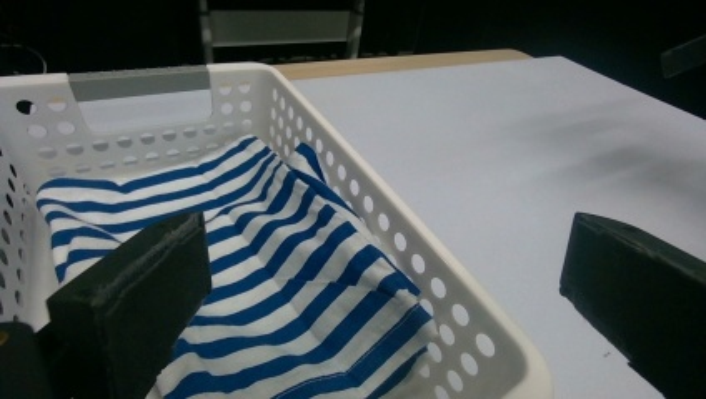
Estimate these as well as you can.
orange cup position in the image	no orange cup in view
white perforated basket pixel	column 400, row 231
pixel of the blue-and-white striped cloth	column 275, row 275
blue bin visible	no
